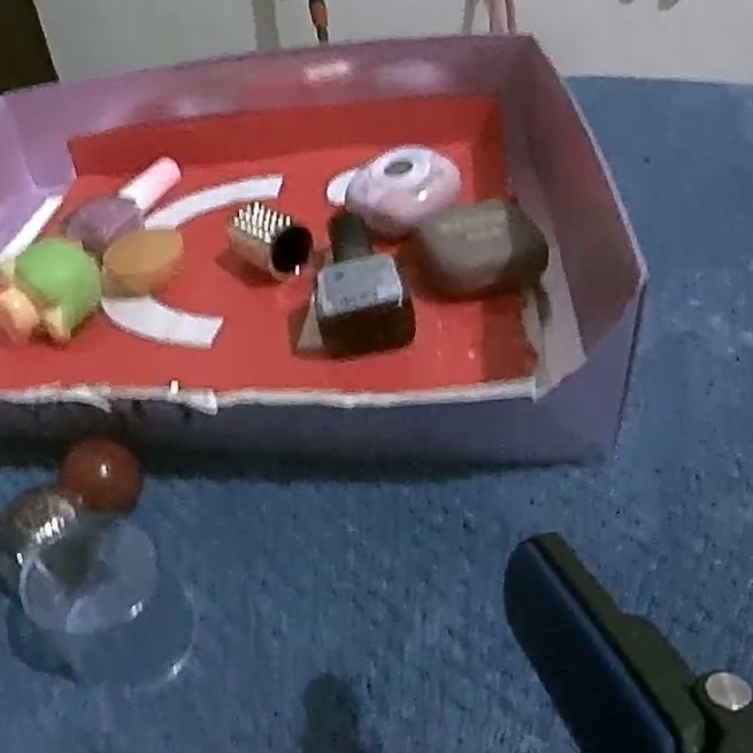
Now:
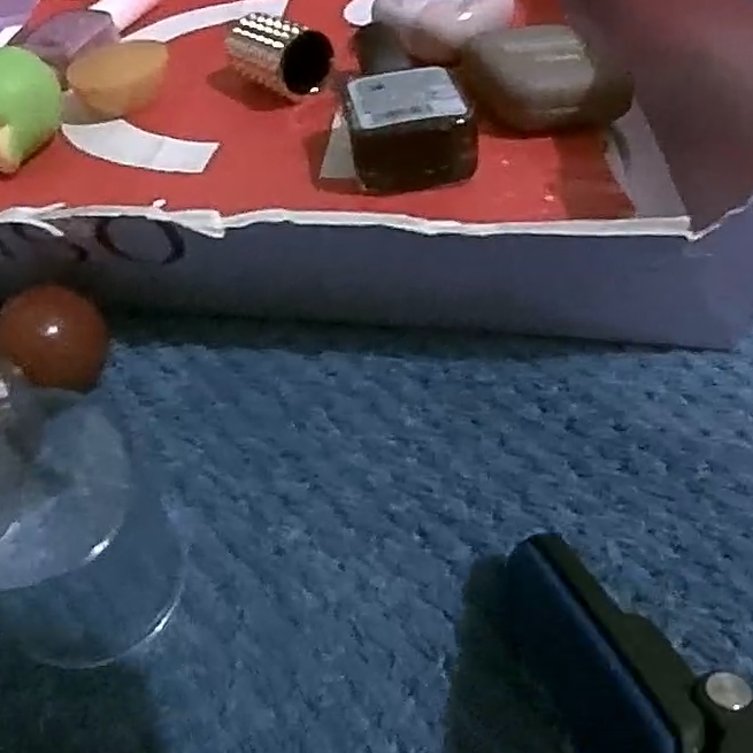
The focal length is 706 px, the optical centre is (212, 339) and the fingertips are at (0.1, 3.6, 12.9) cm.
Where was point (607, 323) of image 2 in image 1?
[501, 451]
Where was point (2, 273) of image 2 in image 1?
[62, 426]
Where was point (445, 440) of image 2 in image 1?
[374, 540]
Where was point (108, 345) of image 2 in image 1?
[142, 479]
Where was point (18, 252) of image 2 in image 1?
[78, 417]
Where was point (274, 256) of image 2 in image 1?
[252, 422]
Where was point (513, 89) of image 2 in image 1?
[447, 266]
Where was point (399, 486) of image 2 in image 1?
[341, 572]
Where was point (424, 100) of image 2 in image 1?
[372, 287]
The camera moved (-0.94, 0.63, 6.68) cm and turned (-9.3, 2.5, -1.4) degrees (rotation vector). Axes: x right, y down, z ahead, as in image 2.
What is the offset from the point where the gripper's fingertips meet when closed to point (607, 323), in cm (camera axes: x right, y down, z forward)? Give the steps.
Match in image 1: (501, 451)
Lens distortion: too large to triangulate
Estimated depth ≈ 13.3 cm
Right of the camera ≈ 8.4 cm
Down from the camera ≈ -0.3 cm
From the fingertips = (right, down, depth) − fingertips = (8.4, -0.3, 13.3) − (0.1, 3.6, 12.9) = (8.3, -3.9, 0.4) cm
Would closing now pinch that exact spot? no
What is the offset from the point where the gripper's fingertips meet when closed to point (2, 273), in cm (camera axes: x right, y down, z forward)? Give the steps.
Match in image 1: (62, 426)
Lens distortion: too large to triangulate
Estimated depth ≈ 16.1 cm
Right of the camera = (x − centre x) × depth ÷ focal length = (2 − 212) × 16.1 ÷ 706 = -4.8 cm
Down from the camera = (y − centre y) × depth ÷ focal length = (273 − 339) × 16.1 ÷ 706 = -1.5 cm
From the fingertips = (right, down, depth) − fingertips = (-4.8, -1.5, 16.1) − (0.1, 3.6, 12.9) = (-4.9, -5.1, 3.2) cm
Would closing now pinch that exact spot? no
